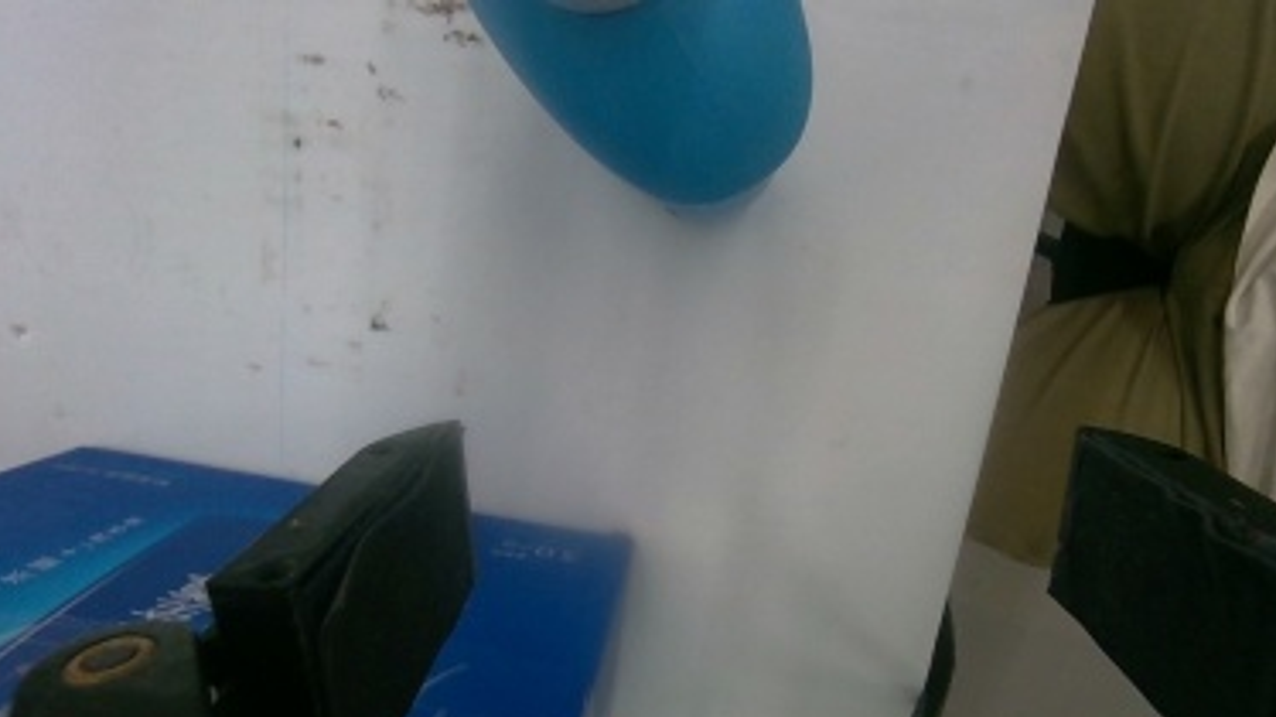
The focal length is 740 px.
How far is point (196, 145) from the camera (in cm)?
29.3
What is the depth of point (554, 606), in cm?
25.8
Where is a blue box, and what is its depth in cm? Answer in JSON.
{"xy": [155, 530], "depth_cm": 25.9}
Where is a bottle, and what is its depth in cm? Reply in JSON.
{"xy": [673, 87], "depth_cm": 12.5}
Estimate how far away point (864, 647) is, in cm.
33.4
